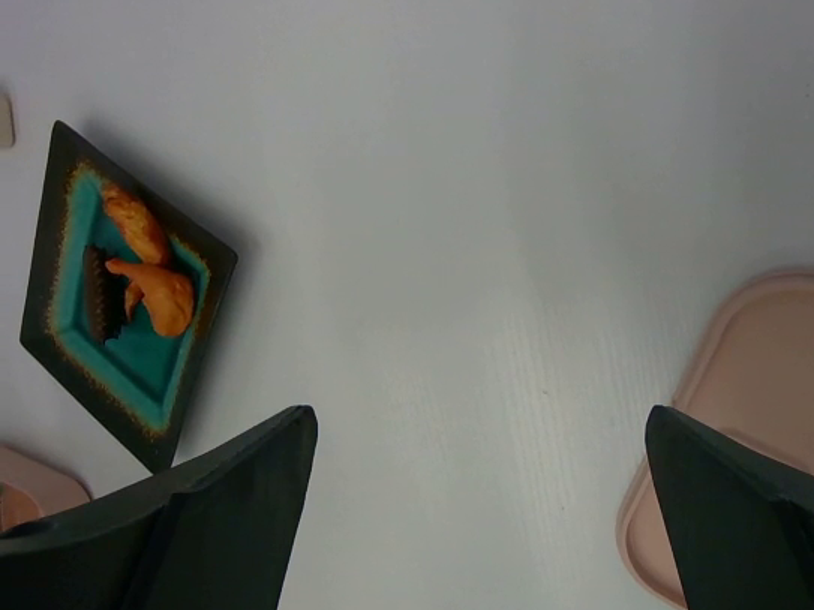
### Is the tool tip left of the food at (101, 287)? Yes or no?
No

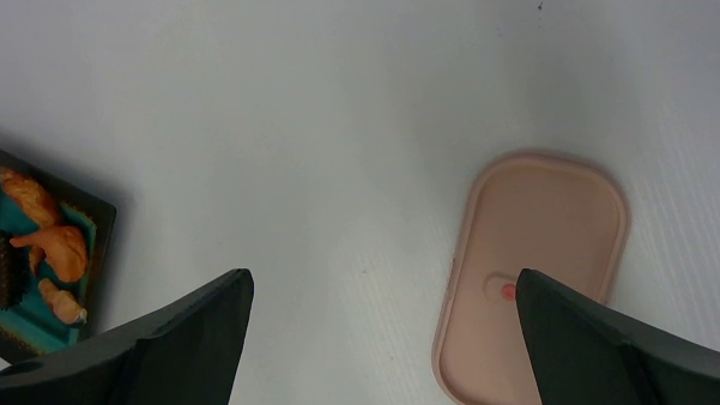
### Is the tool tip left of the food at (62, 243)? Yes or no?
No

